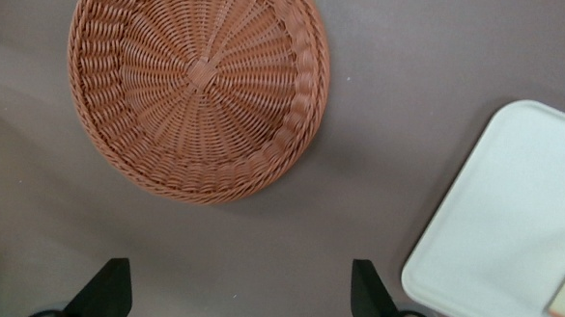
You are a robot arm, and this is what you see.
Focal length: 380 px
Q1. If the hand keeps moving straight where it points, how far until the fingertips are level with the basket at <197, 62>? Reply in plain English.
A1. Around 30.0 cm to go.

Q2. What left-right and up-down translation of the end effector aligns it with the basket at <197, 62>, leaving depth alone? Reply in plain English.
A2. Move 7.4 cm to the left and 10.1 cm up.

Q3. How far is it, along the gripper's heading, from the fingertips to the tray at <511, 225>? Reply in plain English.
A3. Still 24.9 cm.

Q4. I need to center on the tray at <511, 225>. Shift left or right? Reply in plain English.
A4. right

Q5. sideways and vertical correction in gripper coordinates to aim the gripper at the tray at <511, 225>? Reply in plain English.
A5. To center the tray at <511, 225> on the tool axis, the gripper moves 28.6 cm to the right and 8.4 cm down.

